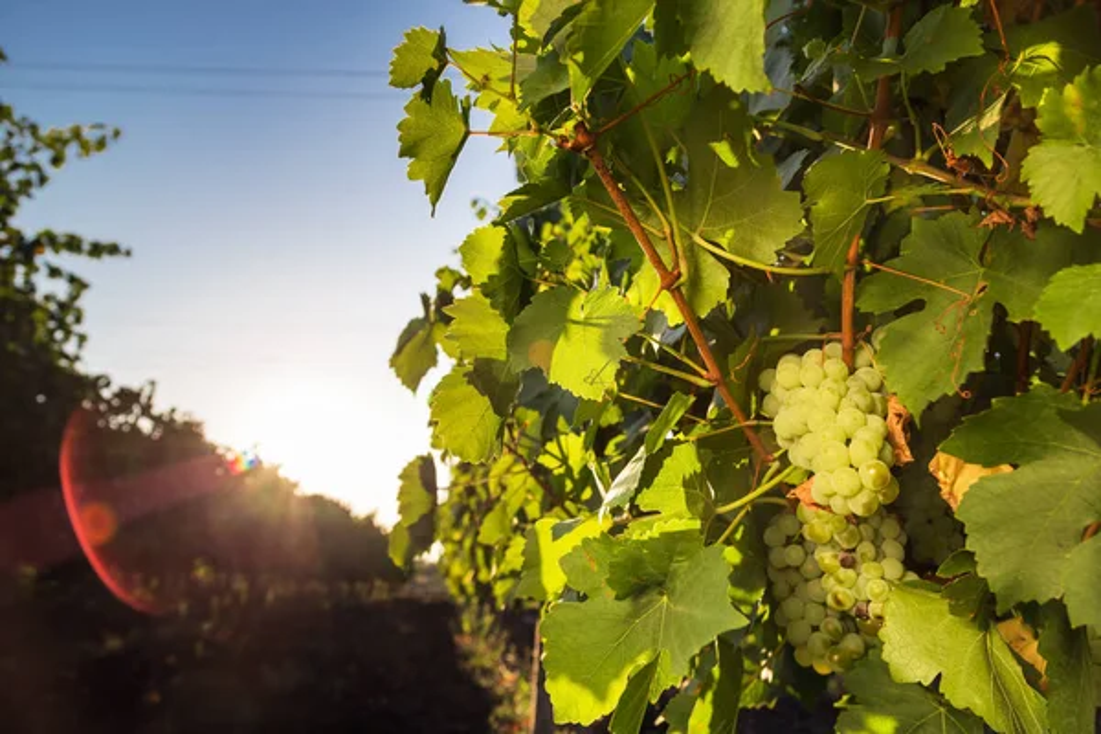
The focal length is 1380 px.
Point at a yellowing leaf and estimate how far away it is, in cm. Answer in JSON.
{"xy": [958, 476], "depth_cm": 86.7}
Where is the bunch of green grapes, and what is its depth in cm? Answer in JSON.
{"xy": [834, 426], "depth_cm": 87.7}
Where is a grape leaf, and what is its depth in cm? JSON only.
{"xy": [953, 300], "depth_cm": 86.3}
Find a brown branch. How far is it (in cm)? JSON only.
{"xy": [663, 274], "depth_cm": 84.7}
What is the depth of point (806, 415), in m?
0.894
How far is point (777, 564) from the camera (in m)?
0.969
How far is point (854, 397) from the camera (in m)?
0.890
